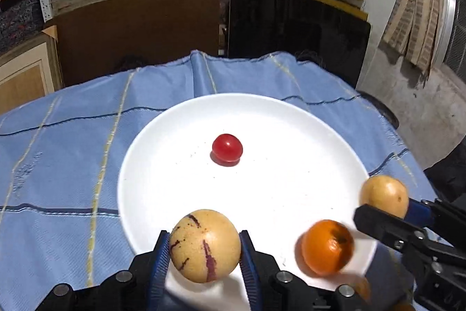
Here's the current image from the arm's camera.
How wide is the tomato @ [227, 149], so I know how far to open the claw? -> 3.2 cm
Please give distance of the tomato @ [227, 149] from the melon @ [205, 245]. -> 13.2 cm
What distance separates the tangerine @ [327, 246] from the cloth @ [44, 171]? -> 32.1 cm
